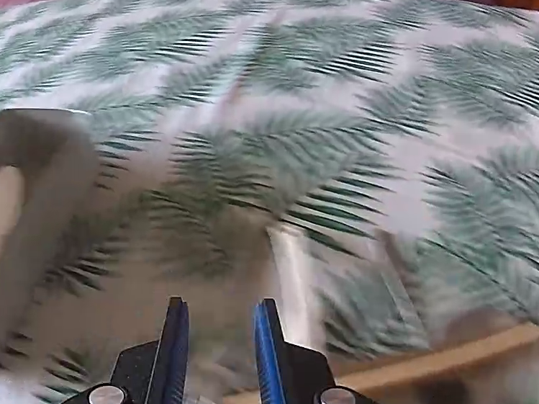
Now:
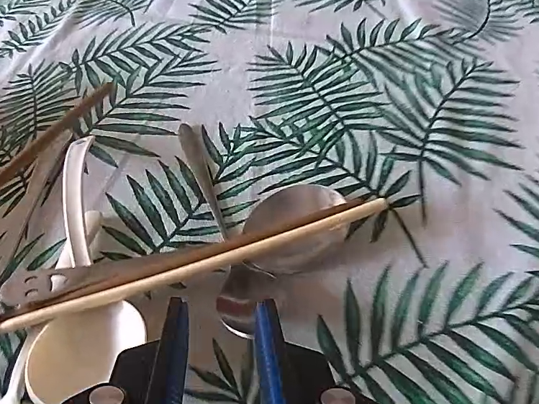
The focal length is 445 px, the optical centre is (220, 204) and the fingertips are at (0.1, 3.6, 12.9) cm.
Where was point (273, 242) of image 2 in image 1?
[468, 353]
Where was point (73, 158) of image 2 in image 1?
[290, 248]
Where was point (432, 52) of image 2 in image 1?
out of view
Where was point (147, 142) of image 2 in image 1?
[342, 240]
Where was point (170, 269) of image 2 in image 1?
[385, 365]
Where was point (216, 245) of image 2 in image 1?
[420, 349]
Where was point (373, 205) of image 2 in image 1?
[533, 330]
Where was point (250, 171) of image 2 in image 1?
[438, 283]
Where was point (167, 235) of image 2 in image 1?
[374, 334]
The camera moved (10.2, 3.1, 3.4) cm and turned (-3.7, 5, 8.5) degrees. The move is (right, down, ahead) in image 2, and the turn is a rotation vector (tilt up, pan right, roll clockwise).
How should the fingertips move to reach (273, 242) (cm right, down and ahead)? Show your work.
Same point in image 1: (468, 353)
Lens distortion: too large to triangulate
Depth: about 18.3 cm
Right of the camera = (x - centre x) * depth / focal length = (273 - 220) * 18.3 / 445 = 2.2 cm
Down from the camera = (y - centre y) * depth / focal length = (242 - 204) * 18.3 / 445 = 1.6 cm
Offset = (right, down, depth) - fingertips = (2.2, 1.6, 18.3) - (0.1, 3.6, 12.9) = (2.1, -2.0, 5.4) cm
Between the fingers? no
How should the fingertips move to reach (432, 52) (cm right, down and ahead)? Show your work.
Same point in image 1: out of view, so can't triangulate
Depth: about 26.9 cm
Right of the camera: about 14.6 cm
Down from the camera: about -10.5 cm
Offset = (right, down, depth) - fingertips = (14.6, -10.5, 26.9) - (0.1, 3.6, 12.9) = (14.5, -14.1, 14.0) cm
Between the fingers? no
